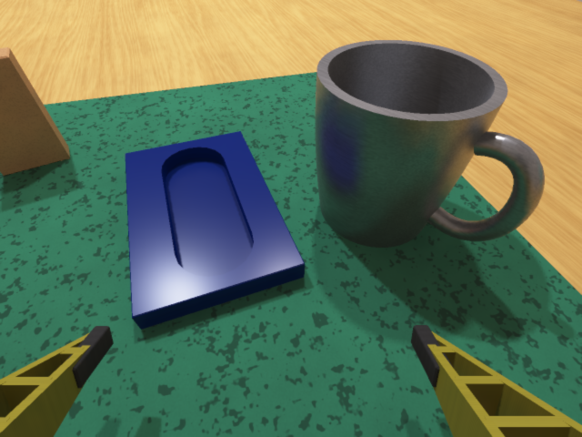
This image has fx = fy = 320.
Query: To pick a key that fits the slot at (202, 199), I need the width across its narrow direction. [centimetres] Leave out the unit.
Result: 4
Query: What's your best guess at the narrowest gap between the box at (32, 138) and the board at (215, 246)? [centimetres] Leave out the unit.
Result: 5
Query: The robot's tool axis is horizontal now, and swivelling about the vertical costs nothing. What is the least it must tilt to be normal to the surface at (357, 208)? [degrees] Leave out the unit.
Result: 7
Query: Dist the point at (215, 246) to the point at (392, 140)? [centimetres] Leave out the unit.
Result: 10
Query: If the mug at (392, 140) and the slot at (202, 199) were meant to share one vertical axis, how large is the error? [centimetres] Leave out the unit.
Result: 10
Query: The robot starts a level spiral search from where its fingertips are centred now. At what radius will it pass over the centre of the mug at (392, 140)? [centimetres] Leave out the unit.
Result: 11
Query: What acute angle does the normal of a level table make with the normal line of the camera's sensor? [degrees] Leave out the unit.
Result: 43
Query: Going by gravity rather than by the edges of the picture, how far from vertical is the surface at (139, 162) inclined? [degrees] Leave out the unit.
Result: 90
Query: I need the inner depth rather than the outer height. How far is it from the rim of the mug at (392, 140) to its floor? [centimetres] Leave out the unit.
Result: 8
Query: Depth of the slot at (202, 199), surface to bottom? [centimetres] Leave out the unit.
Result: 1
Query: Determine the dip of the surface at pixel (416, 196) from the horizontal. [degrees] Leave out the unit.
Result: 85
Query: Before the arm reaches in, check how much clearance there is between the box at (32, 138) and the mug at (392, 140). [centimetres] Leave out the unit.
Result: 17
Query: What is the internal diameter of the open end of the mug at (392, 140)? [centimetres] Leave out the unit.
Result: 7
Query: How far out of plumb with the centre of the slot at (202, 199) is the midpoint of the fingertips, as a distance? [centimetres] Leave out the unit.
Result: 10
